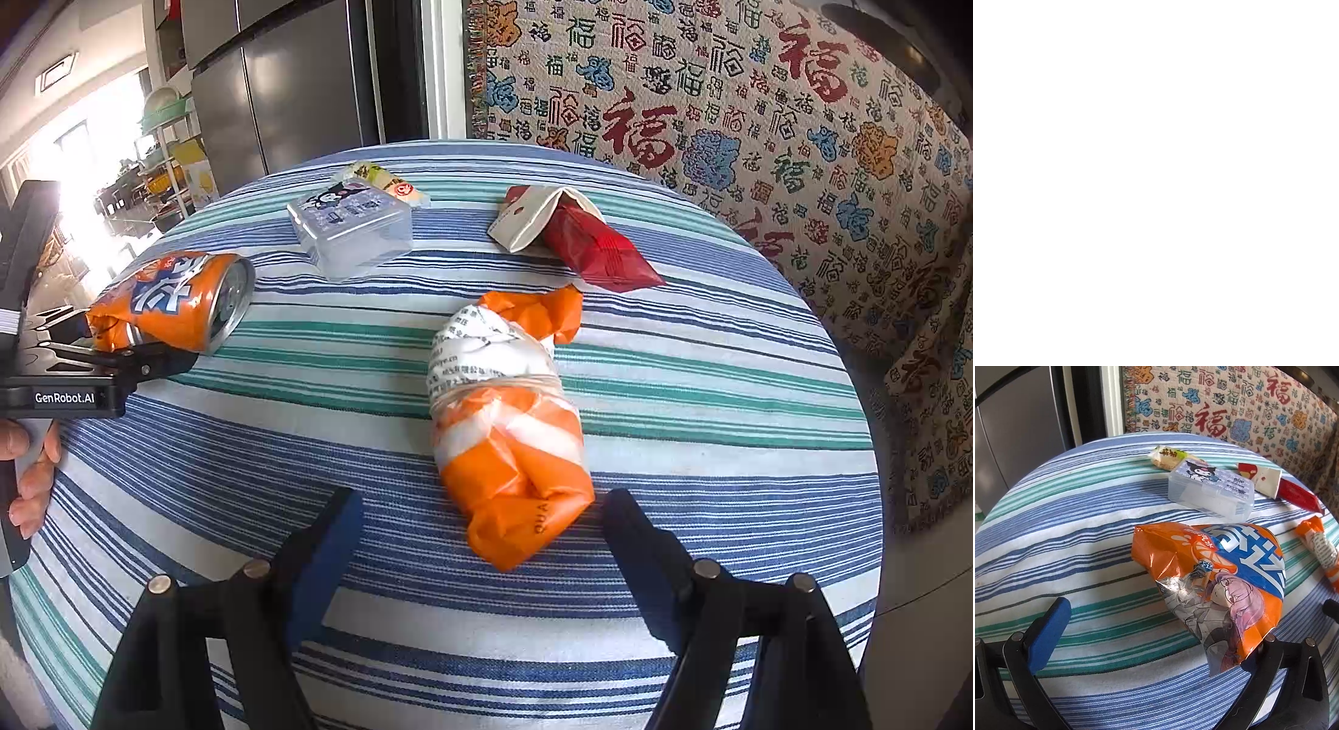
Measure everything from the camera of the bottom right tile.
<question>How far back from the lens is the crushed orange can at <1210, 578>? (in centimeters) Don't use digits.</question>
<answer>seven centimetres</answer>
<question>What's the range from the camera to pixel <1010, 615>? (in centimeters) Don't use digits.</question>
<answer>nine centimetres</answer>
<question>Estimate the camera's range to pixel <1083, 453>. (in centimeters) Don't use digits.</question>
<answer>twenty-five centimetres</answer>
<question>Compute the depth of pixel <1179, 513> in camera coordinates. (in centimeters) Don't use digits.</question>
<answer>sixteen centimetres</answer>
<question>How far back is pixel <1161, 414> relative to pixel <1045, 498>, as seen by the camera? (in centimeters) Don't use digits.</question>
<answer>twenty-six centimetres</answer>
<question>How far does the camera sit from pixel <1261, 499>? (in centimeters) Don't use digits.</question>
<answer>nineteen centimetres</answer>
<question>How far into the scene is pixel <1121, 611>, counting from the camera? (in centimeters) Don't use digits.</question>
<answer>ten centimetres</answer>
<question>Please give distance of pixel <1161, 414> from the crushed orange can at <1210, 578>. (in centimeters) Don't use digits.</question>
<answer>fifty-six centimetres</answer>
